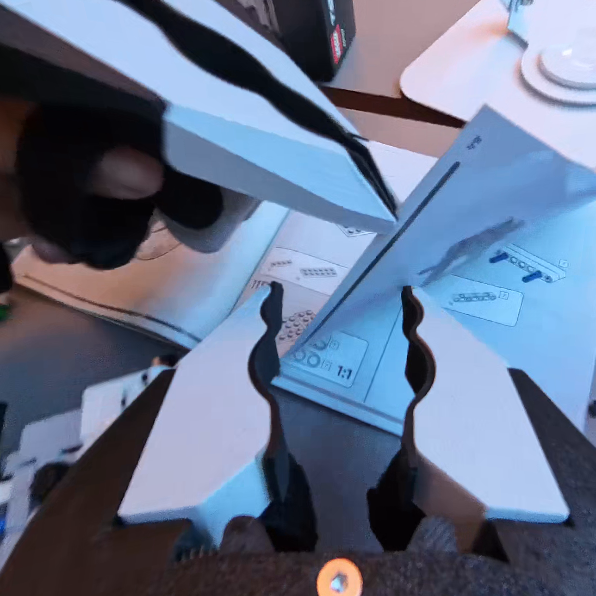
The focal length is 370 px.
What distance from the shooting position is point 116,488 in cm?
6.8

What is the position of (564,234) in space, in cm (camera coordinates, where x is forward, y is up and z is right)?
(19.7, 3.5, 15.2)

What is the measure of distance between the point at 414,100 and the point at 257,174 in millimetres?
237

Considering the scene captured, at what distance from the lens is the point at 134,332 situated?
0.249m

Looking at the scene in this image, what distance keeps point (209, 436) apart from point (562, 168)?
0.130 m

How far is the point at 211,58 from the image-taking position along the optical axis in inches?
4.75

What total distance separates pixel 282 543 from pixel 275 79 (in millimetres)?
177

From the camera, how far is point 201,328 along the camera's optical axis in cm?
21.7

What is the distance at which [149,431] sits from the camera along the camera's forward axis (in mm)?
79

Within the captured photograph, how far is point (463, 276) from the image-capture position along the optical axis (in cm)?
20.0

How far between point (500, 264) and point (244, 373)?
17.0cm

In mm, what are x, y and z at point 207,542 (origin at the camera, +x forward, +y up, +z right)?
(65, -43, -15)

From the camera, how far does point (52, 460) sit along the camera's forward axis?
145 millimetres

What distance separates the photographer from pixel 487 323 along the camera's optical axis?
0.184 meters

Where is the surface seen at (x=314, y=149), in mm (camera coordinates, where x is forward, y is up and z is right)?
(101, 38, 5)

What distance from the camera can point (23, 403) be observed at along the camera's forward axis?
243 mm
